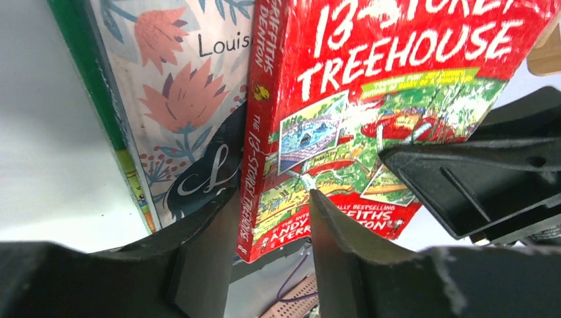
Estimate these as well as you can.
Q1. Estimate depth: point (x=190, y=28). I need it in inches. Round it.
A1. Around 3 in

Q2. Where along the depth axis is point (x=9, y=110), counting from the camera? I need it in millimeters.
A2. Around 108 mm

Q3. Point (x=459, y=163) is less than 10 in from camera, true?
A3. Yes

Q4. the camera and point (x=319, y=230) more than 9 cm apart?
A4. Yes

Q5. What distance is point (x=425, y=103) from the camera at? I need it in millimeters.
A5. Around 151 mm

